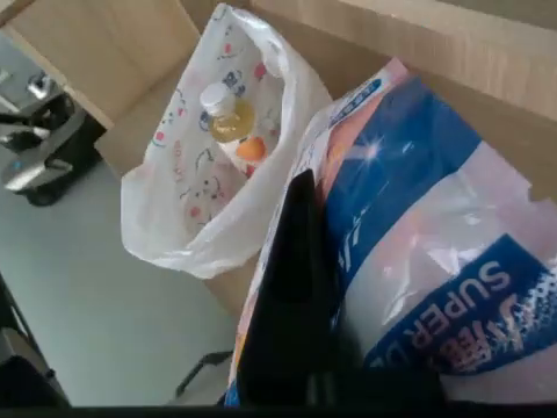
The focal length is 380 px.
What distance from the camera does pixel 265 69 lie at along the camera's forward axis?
0.561 meters

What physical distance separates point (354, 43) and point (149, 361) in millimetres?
1186

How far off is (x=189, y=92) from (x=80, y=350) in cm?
129.2

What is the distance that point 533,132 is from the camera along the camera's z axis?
0.465m

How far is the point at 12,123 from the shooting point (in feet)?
5.828

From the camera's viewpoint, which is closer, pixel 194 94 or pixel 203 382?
pixel 194 94

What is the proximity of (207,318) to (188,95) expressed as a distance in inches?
38.06

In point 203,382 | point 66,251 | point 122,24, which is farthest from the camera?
point 66,251

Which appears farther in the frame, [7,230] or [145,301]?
[7,230]

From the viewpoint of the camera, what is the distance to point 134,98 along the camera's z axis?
838 millimetres

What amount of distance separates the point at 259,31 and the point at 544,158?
0.393 metres

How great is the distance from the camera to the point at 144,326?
137.3cm

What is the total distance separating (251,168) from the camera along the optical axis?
544mm

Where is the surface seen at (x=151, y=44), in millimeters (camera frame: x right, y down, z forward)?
(-264, -342, 792)

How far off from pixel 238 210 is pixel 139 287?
1.172m

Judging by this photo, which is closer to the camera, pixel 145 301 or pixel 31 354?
pixel 31 354

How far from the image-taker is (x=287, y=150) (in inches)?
17.75

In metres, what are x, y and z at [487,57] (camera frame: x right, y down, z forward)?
(0.251, -0.182, 0.443)

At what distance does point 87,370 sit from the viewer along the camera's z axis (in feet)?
4.456

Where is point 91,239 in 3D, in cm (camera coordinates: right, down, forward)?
(-82.8, 13.5, 169.6)

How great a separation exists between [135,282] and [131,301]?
0.075m

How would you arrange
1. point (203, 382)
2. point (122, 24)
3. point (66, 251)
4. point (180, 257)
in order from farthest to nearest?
point (66, 251) > point (203, 382) > point (122, 24) > point (180, 257)

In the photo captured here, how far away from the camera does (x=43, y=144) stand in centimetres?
178.8
